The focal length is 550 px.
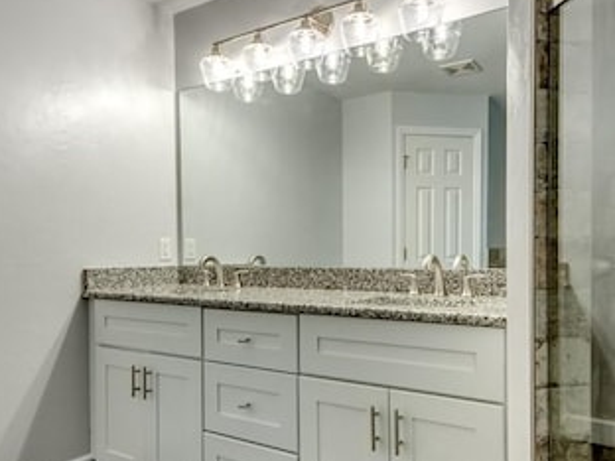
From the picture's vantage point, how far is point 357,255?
2.27m

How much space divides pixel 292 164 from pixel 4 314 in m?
1.31

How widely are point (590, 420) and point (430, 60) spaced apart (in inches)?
54.6

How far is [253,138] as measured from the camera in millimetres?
2635

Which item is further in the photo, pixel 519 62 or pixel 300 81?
pixel 300 81

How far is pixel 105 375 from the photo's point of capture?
2.33m

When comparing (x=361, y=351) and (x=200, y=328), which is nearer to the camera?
(x=361, y=351)

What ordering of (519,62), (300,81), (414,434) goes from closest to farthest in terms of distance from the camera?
1. (519,62)
2. (414,434)
3. (300,81)

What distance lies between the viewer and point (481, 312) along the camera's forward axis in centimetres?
151

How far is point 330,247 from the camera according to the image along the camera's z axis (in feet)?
7.72

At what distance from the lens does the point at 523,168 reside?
1.21 metres

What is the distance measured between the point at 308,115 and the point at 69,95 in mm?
1001

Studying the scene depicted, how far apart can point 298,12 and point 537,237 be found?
1640 millimetres

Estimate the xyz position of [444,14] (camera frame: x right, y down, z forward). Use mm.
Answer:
(505, -783, 2064)

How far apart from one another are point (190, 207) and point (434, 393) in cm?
170

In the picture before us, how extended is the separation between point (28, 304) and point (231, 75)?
1322mm

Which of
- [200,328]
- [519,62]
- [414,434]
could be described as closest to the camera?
[519,62]

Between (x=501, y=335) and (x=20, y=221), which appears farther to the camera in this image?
(x=20, y=221)

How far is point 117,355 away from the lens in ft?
7.50

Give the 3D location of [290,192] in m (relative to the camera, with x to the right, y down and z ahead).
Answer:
(-0.07, -0.17, 2.50)

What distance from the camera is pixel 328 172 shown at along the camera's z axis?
2381mm

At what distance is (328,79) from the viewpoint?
2365 millimetres

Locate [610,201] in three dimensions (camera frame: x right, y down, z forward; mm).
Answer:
(829, -74, 1497)
